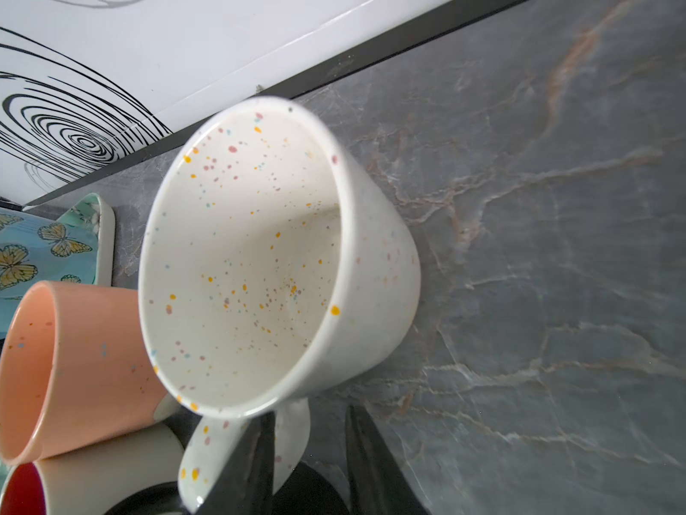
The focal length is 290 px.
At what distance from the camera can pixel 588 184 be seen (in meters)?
0.129

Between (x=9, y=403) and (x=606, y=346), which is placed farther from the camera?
(x=9, y=403)

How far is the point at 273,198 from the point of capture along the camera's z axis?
0.135 meters

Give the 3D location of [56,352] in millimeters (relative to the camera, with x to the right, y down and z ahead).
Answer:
(-136, 42, 121)

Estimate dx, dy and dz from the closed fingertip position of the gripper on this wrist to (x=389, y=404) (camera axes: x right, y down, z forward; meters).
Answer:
(0.034, 0.018, 0.052)

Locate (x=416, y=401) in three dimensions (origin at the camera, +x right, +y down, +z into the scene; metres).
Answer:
(0.034, 0.063, 0.141)

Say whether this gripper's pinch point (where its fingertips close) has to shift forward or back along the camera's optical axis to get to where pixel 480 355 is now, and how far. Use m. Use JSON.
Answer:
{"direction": "forward", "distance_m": 0.040}

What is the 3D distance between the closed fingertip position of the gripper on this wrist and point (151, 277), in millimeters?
75

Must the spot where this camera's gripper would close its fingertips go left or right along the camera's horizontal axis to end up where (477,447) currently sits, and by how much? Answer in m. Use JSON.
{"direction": "right", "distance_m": 0.068}

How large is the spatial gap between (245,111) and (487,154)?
115 mm

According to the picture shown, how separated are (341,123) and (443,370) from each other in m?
0.147

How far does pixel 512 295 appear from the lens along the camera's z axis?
0.437 feet

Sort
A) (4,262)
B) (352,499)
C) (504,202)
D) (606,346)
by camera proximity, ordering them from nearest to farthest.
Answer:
(352,499), (606,346), (504,202), (4,262)

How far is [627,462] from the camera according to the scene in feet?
0.365

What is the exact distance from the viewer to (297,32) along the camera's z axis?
210 millimetres

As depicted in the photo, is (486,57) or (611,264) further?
(486,57)

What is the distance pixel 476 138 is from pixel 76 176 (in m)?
0.585

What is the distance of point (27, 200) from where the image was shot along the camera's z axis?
1.751ft

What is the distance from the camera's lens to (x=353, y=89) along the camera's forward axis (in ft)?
0.618

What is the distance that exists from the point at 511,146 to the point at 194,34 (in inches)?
9.24

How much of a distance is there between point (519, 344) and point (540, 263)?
33mm

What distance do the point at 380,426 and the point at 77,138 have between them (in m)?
0.479

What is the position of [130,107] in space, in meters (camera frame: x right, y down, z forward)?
(-0.233, -0.154, 0.288)

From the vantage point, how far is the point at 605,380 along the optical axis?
0.117 m

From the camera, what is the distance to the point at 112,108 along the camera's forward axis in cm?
29.1

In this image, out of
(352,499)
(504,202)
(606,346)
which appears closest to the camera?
(352,499)
